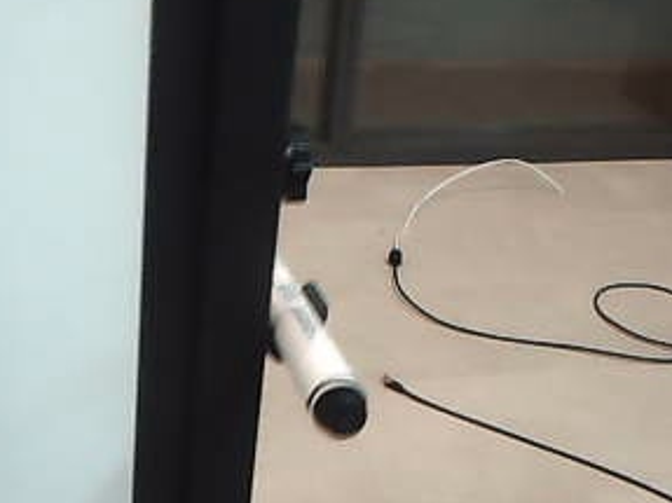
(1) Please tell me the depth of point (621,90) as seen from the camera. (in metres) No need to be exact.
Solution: 2.73 metres
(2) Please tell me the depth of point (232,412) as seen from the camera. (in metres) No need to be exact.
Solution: 0.32 metres
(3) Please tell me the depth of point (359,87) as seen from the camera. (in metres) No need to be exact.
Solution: 2.49 metres
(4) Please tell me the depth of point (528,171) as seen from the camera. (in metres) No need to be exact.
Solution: 2.74 metres
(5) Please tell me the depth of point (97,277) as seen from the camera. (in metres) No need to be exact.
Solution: 0.30 metres
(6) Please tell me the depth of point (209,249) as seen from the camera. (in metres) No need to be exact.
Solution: 0.29 metres
